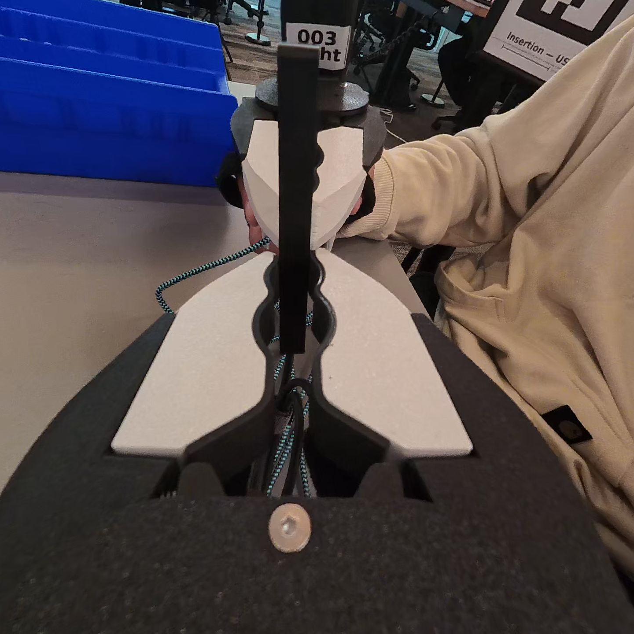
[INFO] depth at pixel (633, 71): 33.8 cm
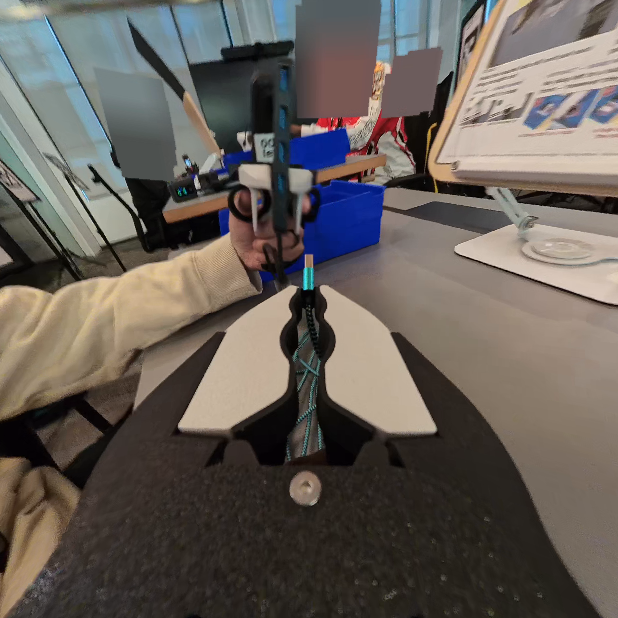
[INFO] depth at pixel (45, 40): 334.6 cm
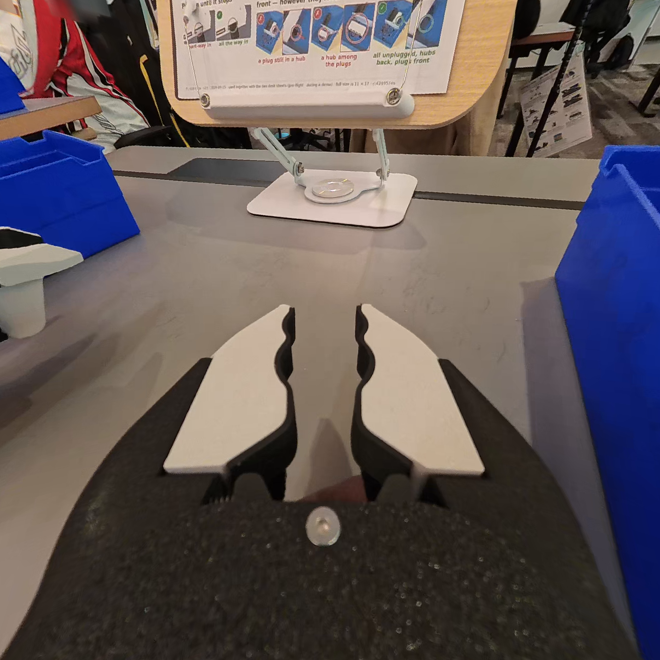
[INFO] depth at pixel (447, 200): 39.0 cm
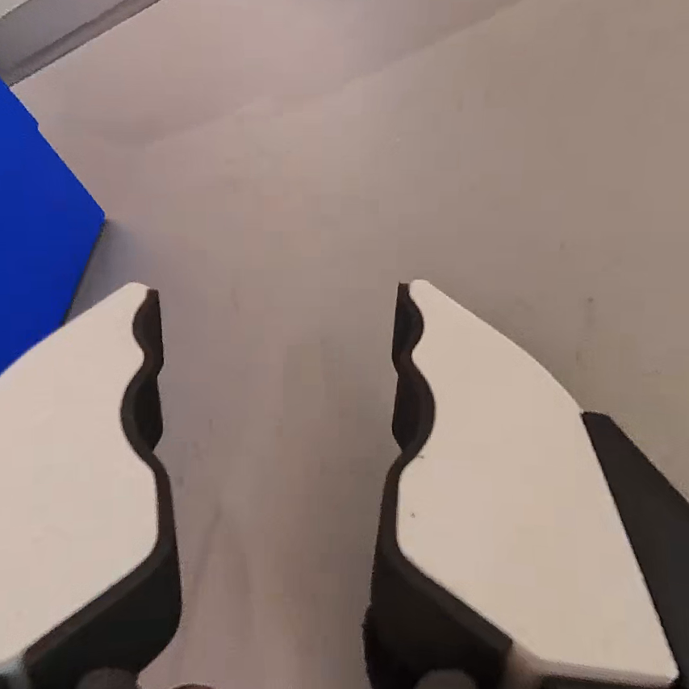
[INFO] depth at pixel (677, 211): 18.3 cm
